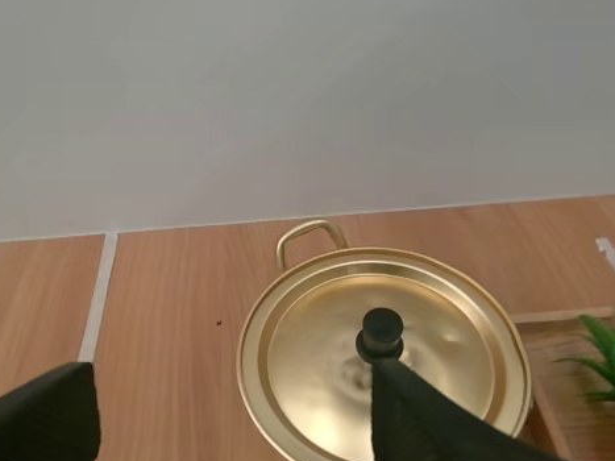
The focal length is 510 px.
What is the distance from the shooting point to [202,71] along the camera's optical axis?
1.254 feet

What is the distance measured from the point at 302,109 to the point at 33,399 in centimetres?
34.9

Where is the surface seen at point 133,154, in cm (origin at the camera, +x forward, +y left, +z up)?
(42.7, 14.6, 6.3)

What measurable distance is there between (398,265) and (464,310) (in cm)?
5.2

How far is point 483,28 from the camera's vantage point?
0.381m

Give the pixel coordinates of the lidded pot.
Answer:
[306, 364]

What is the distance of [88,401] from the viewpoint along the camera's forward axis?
113 millimetres

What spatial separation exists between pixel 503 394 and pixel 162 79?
31.4 centimetres

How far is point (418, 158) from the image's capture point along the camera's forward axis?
460 mm

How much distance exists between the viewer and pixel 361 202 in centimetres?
48.9

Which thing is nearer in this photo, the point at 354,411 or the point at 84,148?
the point at 354,411

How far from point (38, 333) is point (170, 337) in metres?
0.110

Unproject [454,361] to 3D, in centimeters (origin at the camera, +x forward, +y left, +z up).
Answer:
(30.0, -8.6, -7.7)

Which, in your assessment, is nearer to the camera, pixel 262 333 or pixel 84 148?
pixel 262 333

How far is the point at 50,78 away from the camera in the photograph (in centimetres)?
37.2

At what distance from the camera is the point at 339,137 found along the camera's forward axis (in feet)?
1.428

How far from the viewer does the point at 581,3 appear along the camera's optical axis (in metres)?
0.375

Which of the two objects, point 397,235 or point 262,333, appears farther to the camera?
point 397,235
